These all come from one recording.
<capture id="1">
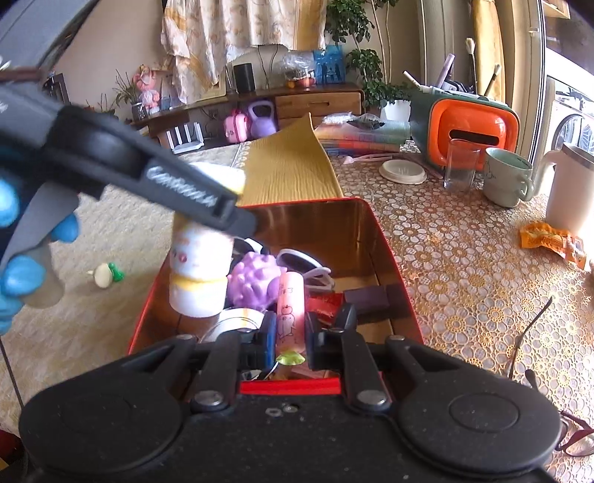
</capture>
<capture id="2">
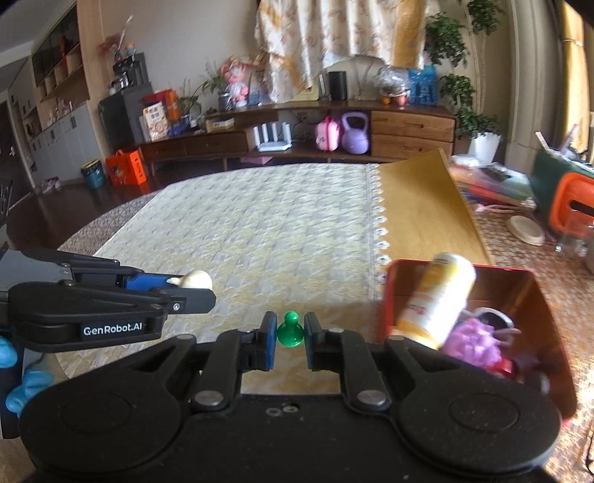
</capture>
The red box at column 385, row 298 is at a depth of 23.2 centimetres.
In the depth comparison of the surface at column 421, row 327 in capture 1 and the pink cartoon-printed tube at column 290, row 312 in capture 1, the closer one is the pink cartoon-printed tube at column 290, row 312 in capture 1.
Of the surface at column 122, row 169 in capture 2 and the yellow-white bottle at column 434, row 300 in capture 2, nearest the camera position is the yellow-white bottle at column 434, row 300 in capture 2.
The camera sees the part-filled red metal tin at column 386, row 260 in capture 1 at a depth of 21.0 centimetres.
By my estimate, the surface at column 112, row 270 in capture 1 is 29.1 centimetres from the camera.
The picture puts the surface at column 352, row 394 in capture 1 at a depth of 5.7 centimetres.
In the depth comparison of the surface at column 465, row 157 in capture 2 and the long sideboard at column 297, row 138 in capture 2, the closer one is the surface at column 465, row 157 in capture 2.
